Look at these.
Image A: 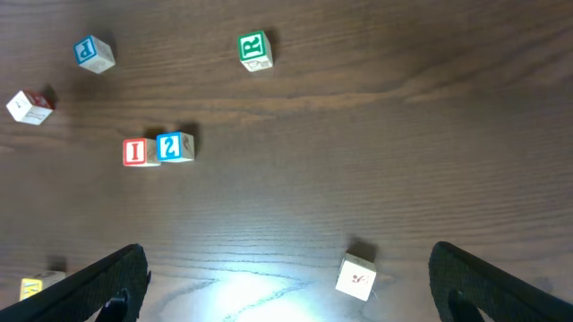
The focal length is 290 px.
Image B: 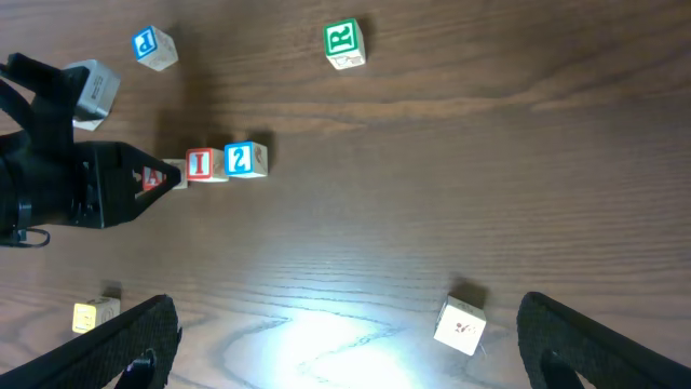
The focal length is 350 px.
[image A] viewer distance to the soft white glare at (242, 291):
32.4 centimeters
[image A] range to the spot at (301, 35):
33.0 centimeters
